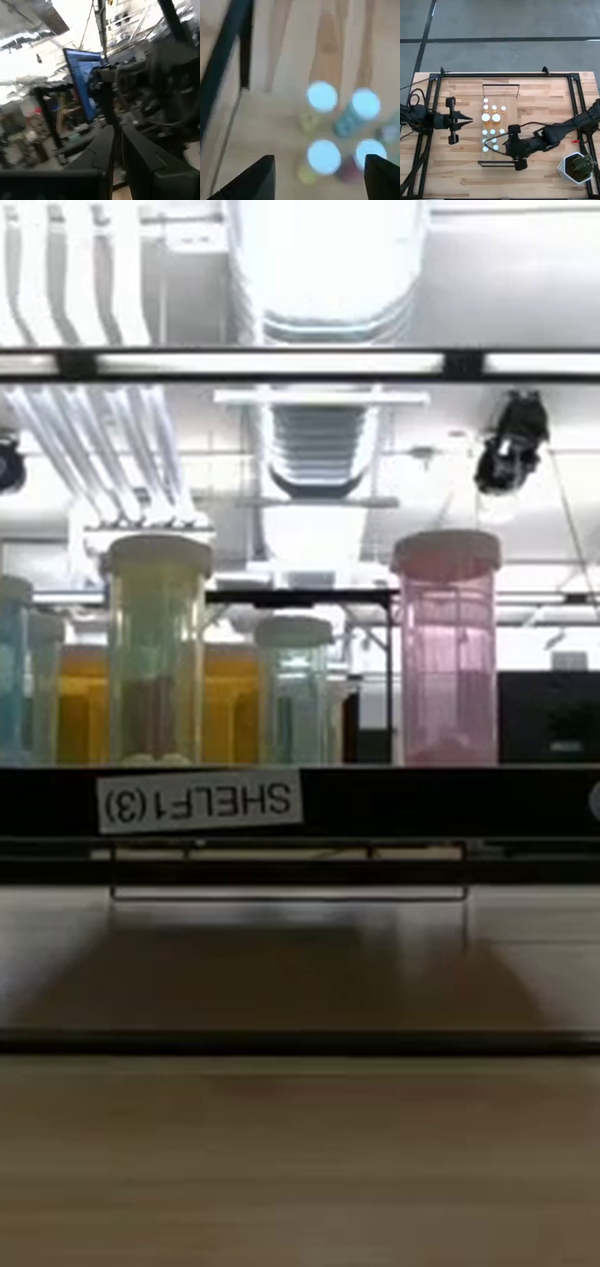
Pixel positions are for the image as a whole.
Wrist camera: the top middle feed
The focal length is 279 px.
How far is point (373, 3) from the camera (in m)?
0.446
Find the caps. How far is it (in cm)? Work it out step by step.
Location: (323, 153)
Endpoints: (306, 157), (340, 157)
Span in the image = 340 - 306 = 34 px
Actual span ≈ 2.7 cm
Distance = focal length · actual span / span in the image = 279 · 2.7 / 34 = 22.2 cm
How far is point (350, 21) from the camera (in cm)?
41.9
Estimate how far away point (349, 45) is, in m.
0.400
